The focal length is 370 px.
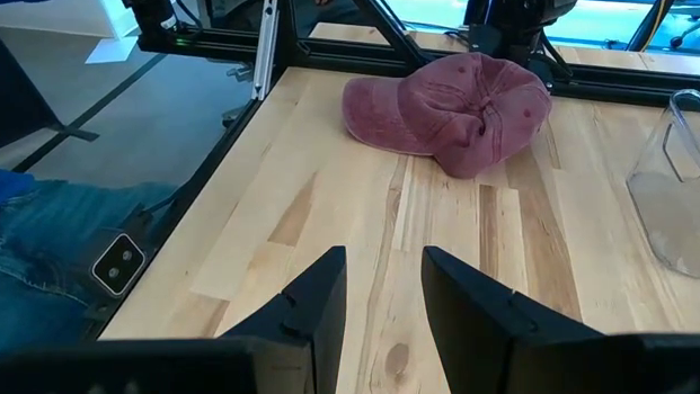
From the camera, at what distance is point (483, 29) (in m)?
0.532

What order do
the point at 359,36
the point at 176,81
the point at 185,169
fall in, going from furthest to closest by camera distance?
1. the point at 176,81
2. the point at 185,169
3. the point at 359,36

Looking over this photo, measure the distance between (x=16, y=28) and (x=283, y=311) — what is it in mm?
3736

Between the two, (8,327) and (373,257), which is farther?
(8,327)

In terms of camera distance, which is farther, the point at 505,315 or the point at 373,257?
the point at 373,257

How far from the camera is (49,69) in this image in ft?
7.533

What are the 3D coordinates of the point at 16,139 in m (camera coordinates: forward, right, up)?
(1.734, -1.583, 0.275)

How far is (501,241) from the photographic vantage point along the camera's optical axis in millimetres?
369

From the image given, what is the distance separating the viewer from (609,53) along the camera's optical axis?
598 mm

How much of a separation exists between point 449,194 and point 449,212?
0.027 meters

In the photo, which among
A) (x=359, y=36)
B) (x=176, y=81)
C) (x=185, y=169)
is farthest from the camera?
(x=176, y=81)

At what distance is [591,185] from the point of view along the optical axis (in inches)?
16.56

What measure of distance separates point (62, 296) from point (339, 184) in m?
0.380

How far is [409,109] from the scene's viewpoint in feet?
1.461

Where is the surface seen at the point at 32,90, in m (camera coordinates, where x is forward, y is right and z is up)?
(1.722, -1.498, 0.502)

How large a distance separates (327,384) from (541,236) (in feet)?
1.188

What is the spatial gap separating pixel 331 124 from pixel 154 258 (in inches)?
10.79

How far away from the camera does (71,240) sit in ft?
1.644

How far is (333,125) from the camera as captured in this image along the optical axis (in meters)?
0.503

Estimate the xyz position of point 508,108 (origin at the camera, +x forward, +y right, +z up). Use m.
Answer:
(0.421, 0.185, 0.103)

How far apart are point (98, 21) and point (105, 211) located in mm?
2683

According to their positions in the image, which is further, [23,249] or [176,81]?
[176,81]

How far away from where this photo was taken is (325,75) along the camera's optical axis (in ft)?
1.939
